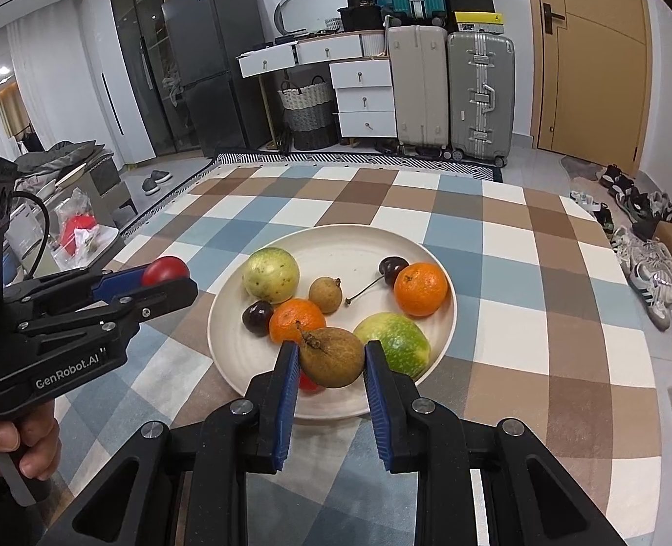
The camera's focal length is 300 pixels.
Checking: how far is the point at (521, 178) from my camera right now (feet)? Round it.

5 feet

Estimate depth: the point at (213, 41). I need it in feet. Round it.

5 feet

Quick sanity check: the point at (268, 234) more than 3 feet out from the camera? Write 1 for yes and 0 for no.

0

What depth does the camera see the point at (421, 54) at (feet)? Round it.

4 feet

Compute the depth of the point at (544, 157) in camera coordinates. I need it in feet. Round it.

6 feet

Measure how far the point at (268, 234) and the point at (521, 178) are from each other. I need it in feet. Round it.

6 feet

